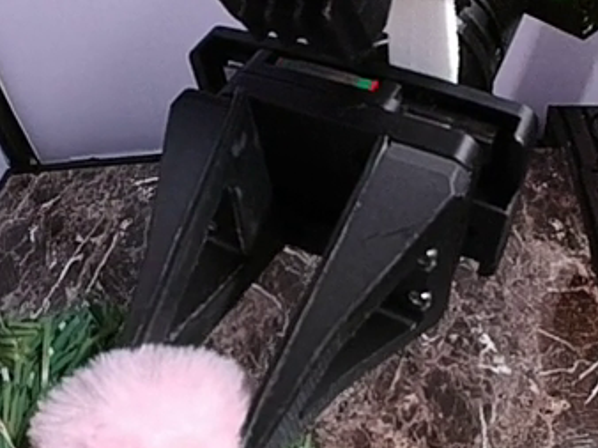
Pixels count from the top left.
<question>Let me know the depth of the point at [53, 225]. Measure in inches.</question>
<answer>26.8 inches.</answer>
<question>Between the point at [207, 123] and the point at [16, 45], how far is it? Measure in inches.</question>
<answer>27.2 inches.</answer>
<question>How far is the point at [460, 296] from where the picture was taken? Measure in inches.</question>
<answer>20.7 inches.</answer>
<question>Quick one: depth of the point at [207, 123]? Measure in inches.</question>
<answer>6.2 inches.</answer>
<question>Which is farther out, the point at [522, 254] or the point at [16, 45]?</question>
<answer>The point at [16, 45].</answer>
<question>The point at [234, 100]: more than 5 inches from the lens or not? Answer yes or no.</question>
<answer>Yes.</answer>
